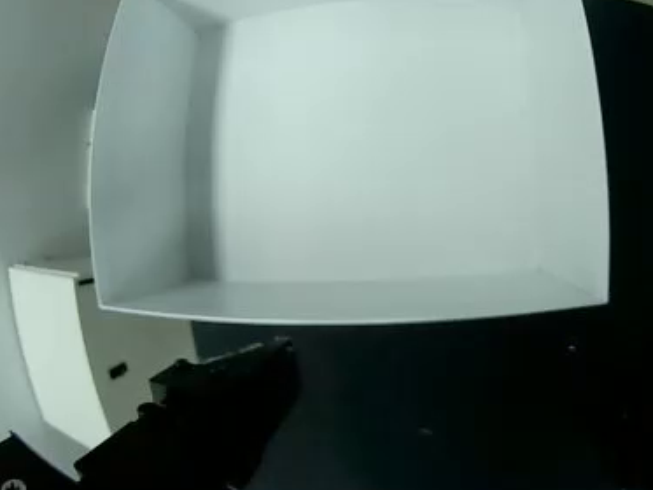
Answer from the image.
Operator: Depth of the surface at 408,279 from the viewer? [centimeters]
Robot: Its depth is about 34.0cm.
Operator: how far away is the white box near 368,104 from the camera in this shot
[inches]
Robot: Roughly 13.2in.
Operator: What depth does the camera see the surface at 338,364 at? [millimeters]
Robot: Maybe 367mm.
